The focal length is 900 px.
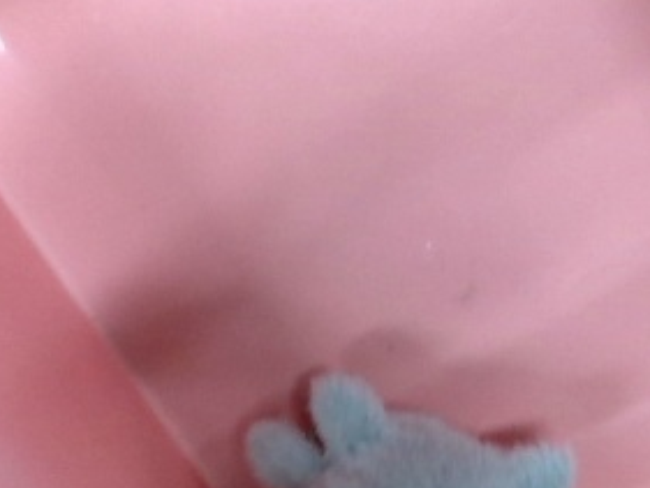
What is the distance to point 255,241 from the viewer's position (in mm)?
289

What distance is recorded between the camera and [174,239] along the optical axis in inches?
11.37

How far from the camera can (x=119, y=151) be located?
0.913 ft

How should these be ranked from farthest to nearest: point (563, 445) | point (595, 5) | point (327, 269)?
point (563, 445) → point (327, 269) → point (595, 5)

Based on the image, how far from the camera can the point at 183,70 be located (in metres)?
0.270

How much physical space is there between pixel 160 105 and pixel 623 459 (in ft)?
0.662

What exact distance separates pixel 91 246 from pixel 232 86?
2.76 inches

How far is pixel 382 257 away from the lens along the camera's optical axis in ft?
0.957

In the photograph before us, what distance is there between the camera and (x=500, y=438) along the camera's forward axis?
31.5 cm

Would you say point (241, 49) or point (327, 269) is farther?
point (327, 269)

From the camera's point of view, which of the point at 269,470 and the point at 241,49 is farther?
the point at 269,470

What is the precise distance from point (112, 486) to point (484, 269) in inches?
5.38

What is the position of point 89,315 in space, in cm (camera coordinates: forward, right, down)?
(29.8, -7.9, 2.4)

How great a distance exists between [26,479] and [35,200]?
0.299 feet

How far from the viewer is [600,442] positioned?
1.036ft

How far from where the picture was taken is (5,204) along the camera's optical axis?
0.284 m

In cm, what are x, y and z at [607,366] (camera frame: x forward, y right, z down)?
(30.5, 9.6, 4.2)

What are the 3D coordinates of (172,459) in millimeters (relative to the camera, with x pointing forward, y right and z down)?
(308, -53, 75)

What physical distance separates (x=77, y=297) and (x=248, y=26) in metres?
0.106

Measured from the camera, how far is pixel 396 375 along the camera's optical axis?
0.307m

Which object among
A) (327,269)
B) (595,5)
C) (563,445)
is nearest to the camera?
(595,5)

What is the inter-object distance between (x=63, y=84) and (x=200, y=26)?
0.148 ft

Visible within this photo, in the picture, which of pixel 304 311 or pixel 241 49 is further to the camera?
pixel 304 311
